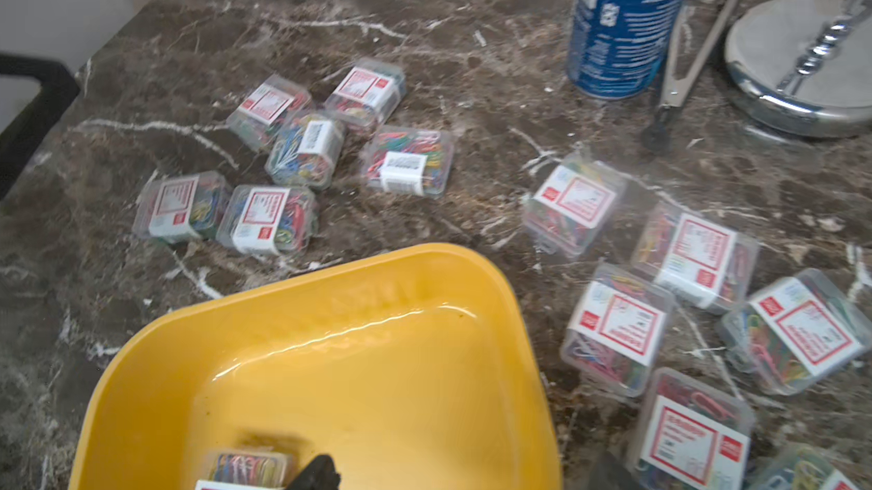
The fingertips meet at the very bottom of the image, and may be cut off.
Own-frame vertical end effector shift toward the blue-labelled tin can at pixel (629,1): Up
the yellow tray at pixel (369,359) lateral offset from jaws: Left 7 centimeters
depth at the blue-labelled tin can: 25 centimeters
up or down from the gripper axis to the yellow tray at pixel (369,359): Down
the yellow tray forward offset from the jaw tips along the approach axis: 14 centimeters
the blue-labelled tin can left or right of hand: Right
